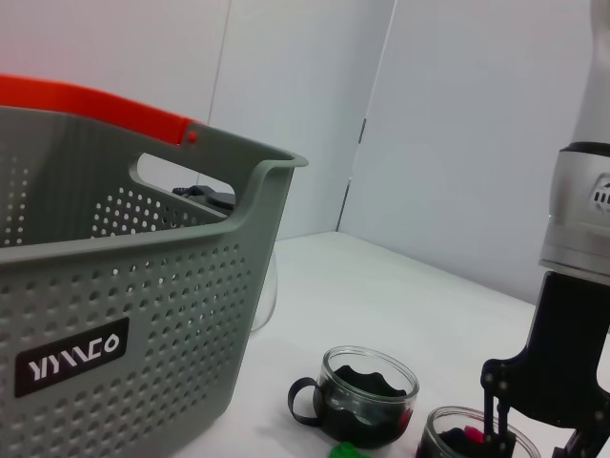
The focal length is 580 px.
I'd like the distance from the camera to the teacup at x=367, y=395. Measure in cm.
40.6 cm.
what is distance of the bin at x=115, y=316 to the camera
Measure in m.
0.274 m.
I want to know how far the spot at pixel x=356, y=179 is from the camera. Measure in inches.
It's roughly 40.4 in from the lens.
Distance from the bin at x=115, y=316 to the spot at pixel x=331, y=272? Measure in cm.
Around 55.4 cm.
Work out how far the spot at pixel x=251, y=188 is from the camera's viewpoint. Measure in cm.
It's 32.9 cm away.
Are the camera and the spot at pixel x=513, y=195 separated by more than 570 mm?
Yes.
